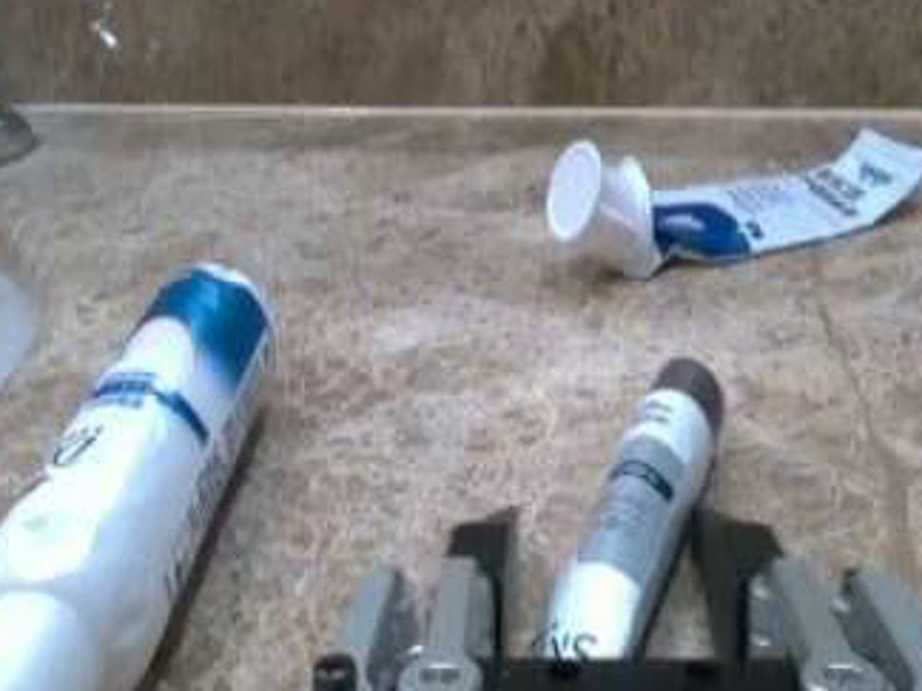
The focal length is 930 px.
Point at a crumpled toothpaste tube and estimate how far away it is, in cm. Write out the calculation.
Position in the image: (741, 206)
Edge pixels: (544, 213), (914, 195)
Span in pixels = sqrt((914 - 544)^2 + (213 - 195)^2) = 370 px
Actual span ≈ 14.5 cm
Depth = focal length * actual span / span in pixels = 930 * 14.5 / 370 = 36.4 cm
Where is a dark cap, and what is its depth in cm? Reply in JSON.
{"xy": [695, 385], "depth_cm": 24.9}
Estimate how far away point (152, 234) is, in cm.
40.8
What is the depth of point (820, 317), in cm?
30.6
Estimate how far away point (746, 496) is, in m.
0.24
